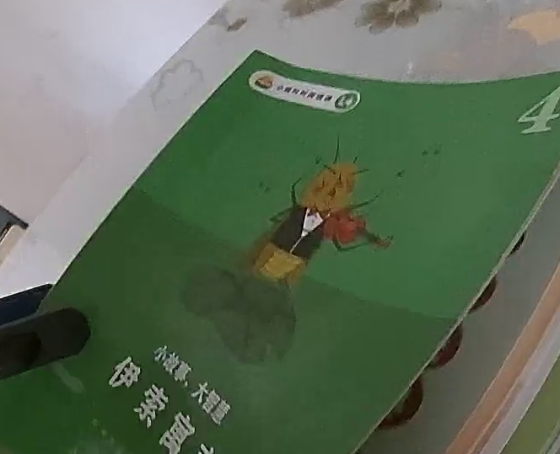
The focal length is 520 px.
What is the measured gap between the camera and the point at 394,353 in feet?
0.39

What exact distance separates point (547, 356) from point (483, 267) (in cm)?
2.6

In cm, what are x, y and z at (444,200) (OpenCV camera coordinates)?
(4.5, -0.9, 13.9)

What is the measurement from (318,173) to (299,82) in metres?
0.05

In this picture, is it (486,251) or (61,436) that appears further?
(61,436)

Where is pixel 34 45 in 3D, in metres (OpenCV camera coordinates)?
(-0.616, -0.528, 1.219)

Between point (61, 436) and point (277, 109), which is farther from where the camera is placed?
point (277, 109)

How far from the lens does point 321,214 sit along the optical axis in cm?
16.1

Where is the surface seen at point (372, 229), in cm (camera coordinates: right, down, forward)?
(2.6, 0.0, 14.7)

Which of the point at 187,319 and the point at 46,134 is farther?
the point at 46,134

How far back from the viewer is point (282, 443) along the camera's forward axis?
0.386 feet

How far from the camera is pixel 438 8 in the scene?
0.34 metres

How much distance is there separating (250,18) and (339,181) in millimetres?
401

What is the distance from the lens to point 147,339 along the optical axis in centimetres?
15.9

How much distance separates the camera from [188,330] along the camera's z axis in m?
0.15

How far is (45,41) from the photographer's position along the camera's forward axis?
1234 mm

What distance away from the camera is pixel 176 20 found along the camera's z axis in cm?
145.8

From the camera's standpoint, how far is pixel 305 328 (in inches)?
5.35

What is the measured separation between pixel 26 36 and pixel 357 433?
140.1 centimetres

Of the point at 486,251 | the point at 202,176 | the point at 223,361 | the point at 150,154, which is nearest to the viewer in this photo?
the point at 486,251

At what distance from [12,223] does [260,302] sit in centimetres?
139.0

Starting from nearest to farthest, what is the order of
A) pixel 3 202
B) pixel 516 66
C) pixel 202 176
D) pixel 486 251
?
pixel 486 251 < pixel 202 176 < pixel 516 66 < pixel 3 202

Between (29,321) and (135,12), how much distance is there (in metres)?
1.43
